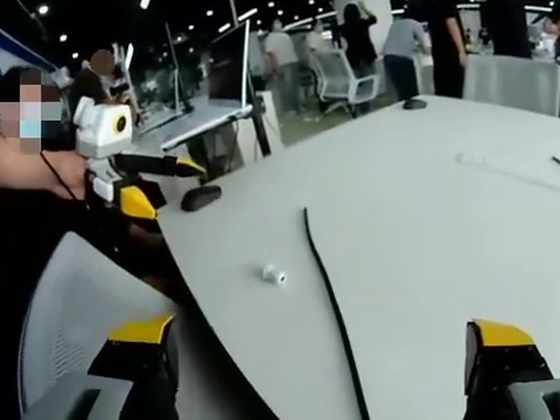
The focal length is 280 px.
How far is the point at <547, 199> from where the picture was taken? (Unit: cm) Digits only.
32.4
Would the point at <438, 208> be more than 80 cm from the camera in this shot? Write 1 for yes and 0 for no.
0
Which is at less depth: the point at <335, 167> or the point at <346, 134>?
point at <335, 167>
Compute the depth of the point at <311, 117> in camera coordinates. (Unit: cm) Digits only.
402.9
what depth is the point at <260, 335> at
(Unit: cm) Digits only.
29.6
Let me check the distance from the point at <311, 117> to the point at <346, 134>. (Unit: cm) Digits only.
343.1
